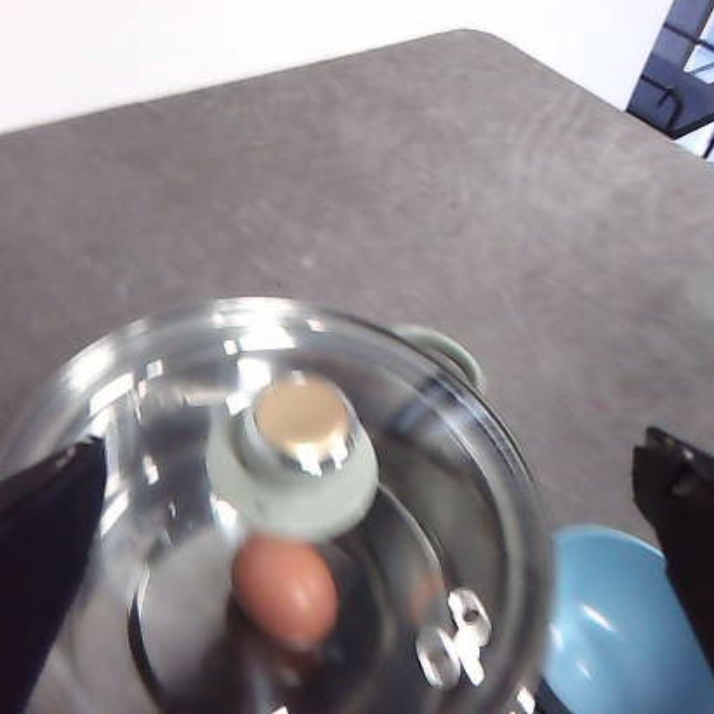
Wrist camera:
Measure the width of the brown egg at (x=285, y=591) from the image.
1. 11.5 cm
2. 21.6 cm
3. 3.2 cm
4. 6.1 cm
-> 4.
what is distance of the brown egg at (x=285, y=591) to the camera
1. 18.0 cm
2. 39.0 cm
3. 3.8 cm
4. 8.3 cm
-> 2.
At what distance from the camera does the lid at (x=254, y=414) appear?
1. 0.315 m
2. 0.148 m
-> 1.
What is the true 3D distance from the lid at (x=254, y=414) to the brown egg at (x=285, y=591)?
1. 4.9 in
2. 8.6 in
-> 1.
